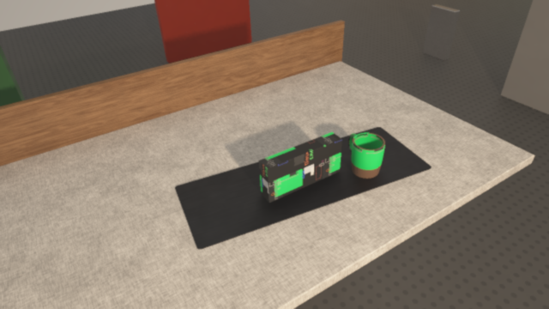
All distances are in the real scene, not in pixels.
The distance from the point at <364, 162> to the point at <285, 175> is 19.3 centimeters.
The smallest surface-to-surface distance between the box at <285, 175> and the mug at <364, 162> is 2.6 centimeters.
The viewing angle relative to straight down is 54°.
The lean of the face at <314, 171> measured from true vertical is 0°.
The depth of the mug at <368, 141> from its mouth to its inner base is 7.7 centimeters.
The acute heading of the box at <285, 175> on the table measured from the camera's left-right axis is 32°.
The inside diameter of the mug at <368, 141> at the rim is 6.6 centimeters.
